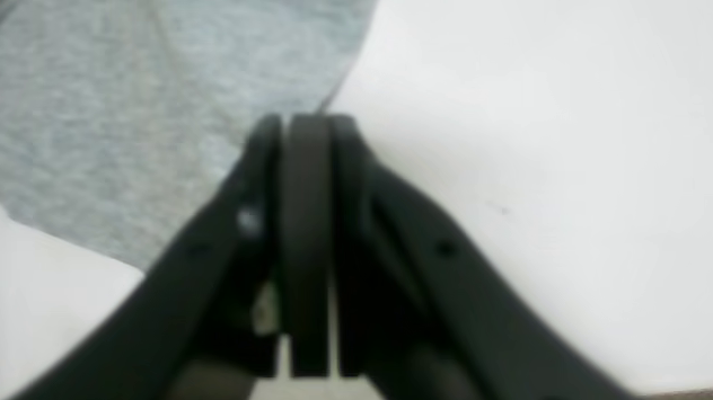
Point column 146, row 62 sits 183 mm from the camera.
Between point column 525, row 269 and point column 518, row 353, the lens is nearest to point column 518, row 353.
Point column 34, row 108 lies at roughly 203 mm from the camera.
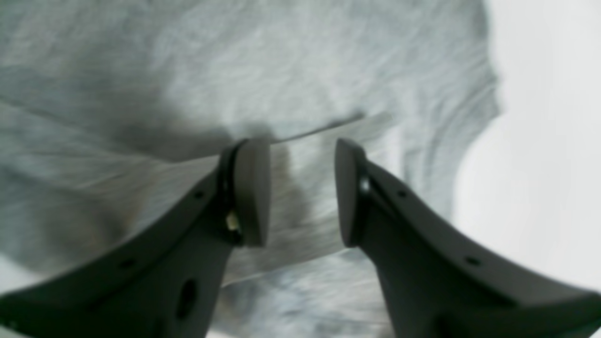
The T-shirt seen at column 290, row 71 sits 201 mm from the camera.
Point column 574, row 72 lies at roughly 219 mm from the camera.
